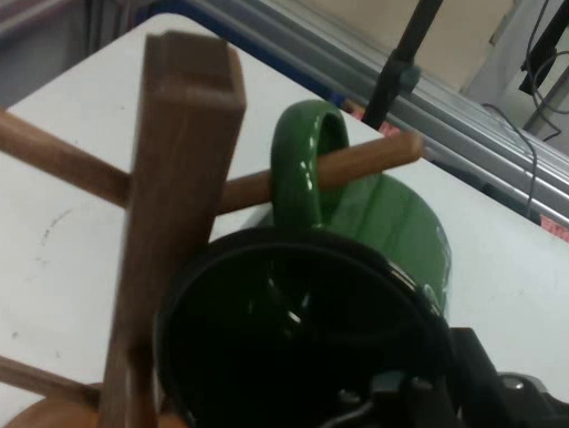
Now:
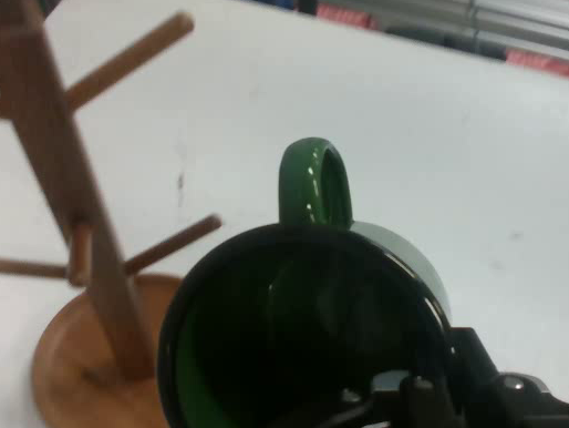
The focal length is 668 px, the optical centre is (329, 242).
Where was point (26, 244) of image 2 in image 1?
[6, 305]
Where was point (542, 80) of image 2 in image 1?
out of view
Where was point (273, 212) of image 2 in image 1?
hidden
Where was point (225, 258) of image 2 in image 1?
moved
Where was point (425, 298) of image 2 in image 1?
moved
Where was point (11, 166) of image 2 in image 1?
[16, 204]
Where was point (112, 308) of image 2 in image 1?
out of view
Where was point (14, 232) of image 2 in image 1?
out of view
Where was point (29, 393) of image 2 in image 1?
out of view
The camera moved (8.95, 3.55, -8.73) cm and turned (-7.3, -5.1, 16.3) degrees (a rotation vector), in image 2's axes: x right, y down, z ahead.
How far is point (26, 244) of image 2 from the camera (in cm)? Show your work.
In image 1: (6, 305)
Lens distortion: small
Without the rotation = (6, 305) rotated by (7.3, 5.1, -16.3) degrees = (96, 296)
Parallax in x = 96 - 26 = 70 px
Pixels from centre = 96 - 329 = -233 px
Depth = (focal length × move right - pixels from centre × move ahead) / parallax = (668 × 8.95 - (-233) × (-8.73)) / 70 = (5978.6 - 2034.09) / 70 = 3944.51 / 70 = 56.4 cm
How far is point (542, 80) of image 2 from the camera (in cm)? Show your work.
In image 1: out of view, so can't triangulate
Estimated depth ≈ 73.6 cm
